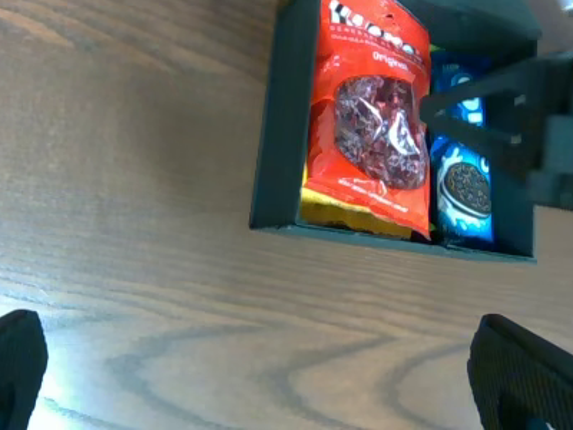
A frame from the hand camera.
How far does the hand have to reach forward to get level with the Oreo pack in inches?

10.5 inches.

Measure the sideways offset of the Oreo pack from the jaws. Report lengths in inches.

6.5 inches right.

